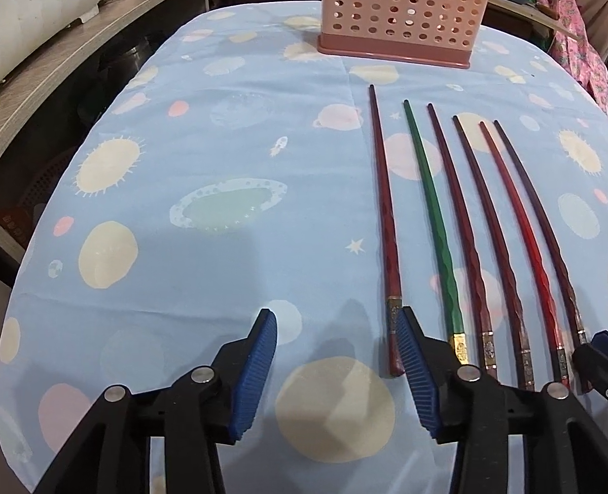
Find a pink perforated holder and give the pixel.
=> (399,5)
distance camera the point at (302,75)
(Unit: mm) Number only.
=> 265
